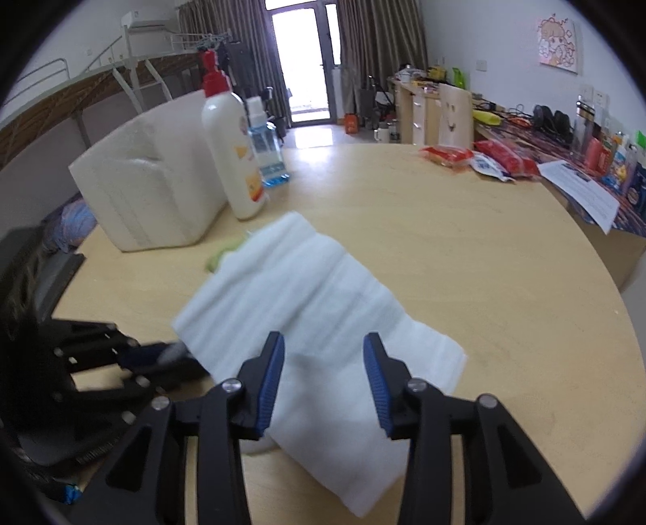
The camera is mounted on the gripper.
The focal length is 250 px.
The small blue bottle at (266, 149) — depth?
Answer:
About 11.3 inches.
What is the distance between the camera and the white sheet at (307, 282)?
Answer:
About 5.6 inches.
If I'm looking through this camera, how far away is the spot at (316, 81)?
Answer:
About 107.6 inches.
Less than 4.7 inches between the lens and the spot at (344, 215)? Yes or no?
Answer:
No.
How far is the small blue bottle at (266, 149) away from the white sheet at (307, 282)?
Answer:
About 9.1 inches.
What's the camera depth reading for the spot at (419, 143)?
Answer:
About 56.6 inches.
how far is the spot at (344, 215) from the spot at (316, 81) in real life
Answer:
About 143.7 inches.
